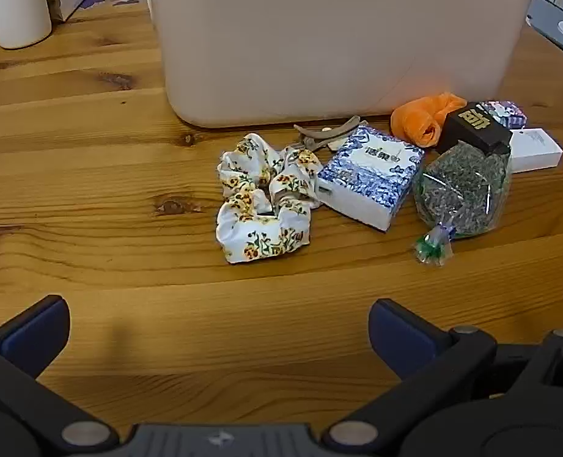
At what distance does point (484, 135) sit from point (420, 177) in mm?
61

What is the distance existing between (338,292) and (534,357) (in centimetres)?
14.3

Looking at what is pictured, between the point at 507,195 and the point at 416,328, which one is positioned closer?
the point at 416,328

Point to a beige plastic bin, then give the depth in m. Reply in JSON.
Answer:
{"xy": [331, 38], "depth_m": 0.259}

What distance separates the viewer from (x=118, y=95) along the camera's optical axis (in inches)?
13.22

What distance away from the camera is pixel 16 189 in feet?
0.841

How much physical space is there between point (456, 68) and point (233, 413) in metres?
0.270

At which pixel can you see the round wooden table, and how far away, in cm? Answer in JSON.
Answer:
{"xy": [37, 184], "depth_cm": 26.0}

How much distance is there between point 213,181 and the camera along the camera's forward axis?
0.274 metres

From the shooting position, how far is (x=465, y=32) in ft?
0.904

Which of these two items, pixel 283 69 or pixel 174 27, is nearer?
pixel 174 27

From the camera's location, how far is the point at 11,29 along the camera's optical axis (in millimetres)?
379

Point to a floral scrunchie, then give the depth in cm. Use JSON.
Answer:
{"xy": [266, 197], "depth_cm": 25.1}

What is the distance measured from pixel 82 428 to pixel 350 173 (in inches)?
8.32

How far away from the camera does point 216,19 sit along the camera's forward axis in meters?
0.234

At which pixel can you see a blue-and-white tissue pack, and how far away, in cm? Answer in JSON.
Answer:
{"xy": [373, 175], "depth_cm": 25.1}

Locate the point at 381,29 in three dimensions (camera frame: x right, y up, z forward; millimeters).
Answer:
(65, 121, 260)

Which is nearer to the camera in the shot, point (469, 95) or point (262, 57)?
point (262, 57)

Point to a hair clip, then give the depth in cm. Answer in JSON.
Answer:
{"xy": [327, 132], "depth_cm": 29.7}

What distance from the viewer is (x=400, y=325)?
11.9cm

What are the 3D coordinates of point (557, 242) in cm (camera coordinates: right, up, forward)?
(18.0, -1.2, 25.7)

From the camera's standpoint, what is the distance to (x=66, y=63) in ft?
1.221

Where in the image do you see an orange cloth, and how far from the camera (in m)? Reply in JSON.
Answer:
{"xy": [425, 114], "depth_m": 0.294}
